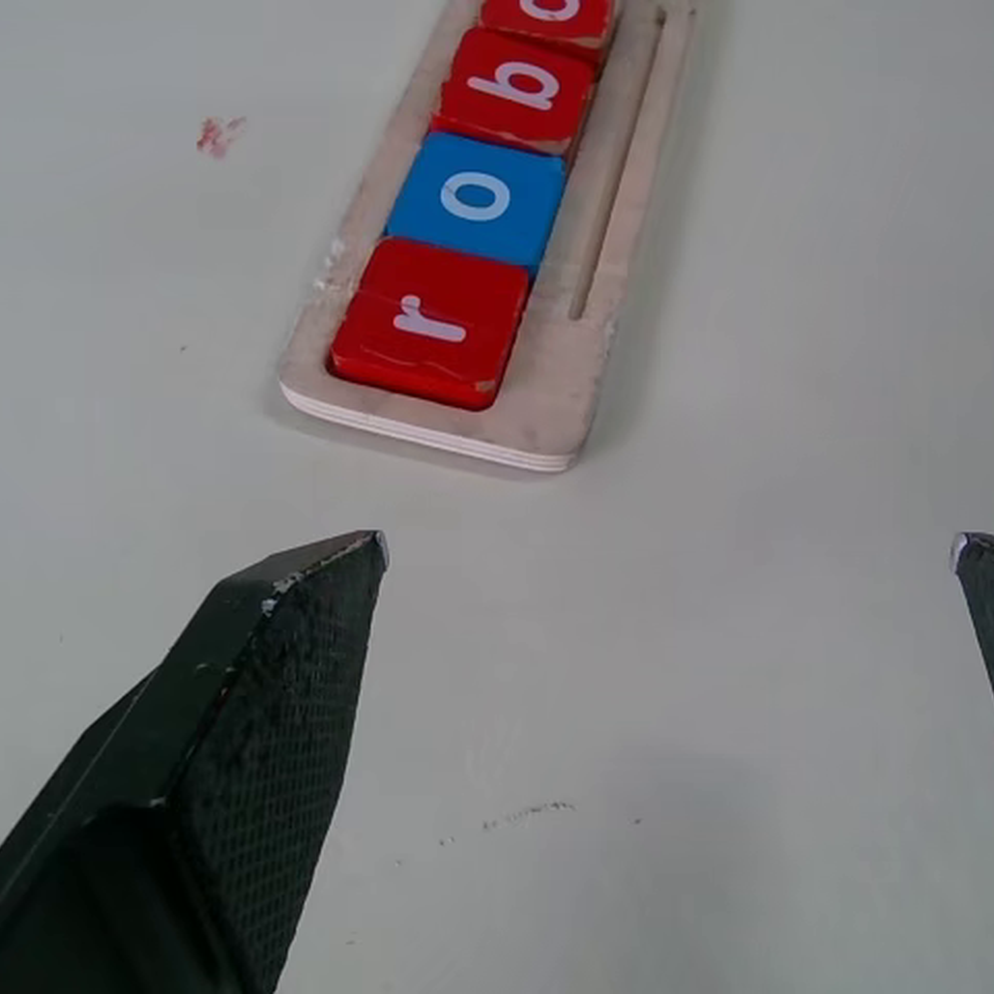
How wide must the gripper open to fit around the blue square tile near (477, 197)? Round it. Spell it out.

Three centimetres

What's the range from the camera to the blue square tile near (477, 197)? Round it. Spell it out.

Seventeen centimetres

